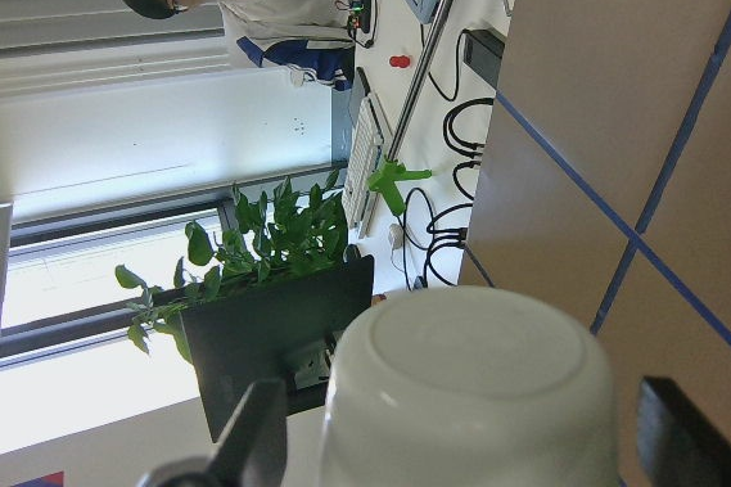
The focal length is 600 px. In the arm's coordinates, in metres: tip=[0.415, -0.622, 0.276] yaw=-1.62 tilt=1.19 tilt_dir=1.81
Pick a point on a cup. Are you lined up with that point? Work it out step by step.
Cup: pixel (461, 397)
Where the gripper would land if lowered straight down: right of the picture
Offset right in the picture ≈ 0.041 m, ignoring height (the point only appears left of the landing spot because of the viewpoint)
Offset up in the picture ≈ 0.040 m
Picture right, in the arm's axes = (cos(yaw), sin(yaw)) = (cos(-1.62), sin(-1.62)) = (-0.049, -0.999)
Picture up, in the arm's axes = (-sin(yaw), cos(yaw)) = (0.999, -0.049)
Move = offset right · picture right + offset up · picture up = 0.041 · (-0.049, -0.999) + 0.040 · (0.999, -0.049) = (0.038, -0.043) m
Target = tip + move = (0.415, -0.622) + (0.038, -0.043) = (0.453, -0.665) m
Distance to move = √(0.038² + (-0.043)²) = 0.057 m
Lined up (within 0.02 m)? 0.057 ≥ 0.02, so no
